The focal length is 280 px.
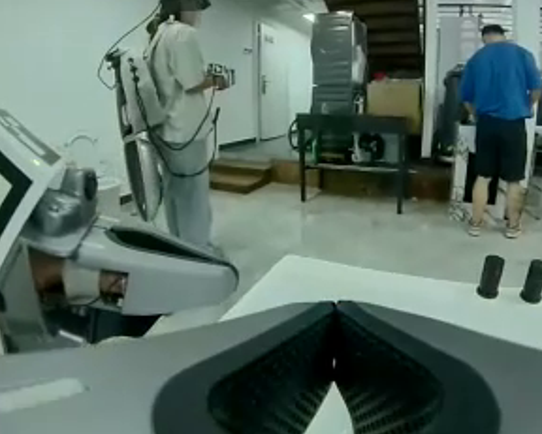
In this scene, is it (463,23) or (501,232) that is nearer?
(501,232)

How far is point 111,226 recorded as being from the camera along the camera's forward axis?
0.19m

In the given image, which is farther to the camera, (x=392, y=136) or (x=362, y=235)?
(x=392, y=136)

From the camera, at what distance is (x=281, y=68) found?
15.833 feet

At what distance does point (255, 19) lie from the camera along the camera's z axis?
3961mm

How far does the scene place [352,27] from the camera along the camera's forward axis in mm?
2519

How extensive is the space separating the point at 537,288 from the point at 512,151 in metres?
1.56

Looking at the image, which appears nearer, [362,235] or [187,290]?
[187,290]

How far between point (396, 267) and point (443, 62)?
291.8 cm

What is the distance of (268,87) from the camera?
182.75 inches

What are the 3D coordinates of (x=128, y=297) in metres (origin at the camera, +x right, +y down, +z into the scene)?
(-0.079, 0.046, 0.158)

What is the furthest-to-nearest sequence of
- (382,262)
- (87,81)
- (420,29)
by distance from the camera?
1. (420,29)
2. (87,81)
3. (382,262)

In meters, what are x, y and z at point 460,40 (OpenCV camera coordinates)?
(2.369, -2.229, 2.653)

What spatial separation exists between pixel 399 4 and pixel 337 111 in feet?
5.89

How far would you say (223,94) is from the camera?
3837 mm

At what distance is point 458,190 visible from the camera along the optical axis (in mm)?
1949

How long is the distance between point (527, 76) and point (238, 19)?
154.35 inches

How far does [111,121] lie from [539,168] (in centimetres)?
437.1

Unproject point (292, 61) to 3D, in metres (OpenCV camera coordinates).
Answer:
(0.337, -3.067, 5.090)

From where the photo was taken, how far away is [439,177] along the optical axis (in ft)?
7.82

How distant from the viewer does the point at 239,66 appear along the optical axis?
3.97 meters

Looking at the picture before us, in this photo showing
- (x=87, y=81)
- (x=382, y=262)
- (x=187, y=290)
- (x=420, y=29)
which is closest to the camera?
(x=187, y=290)

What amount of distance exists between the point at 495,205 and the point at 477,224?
28.9cm
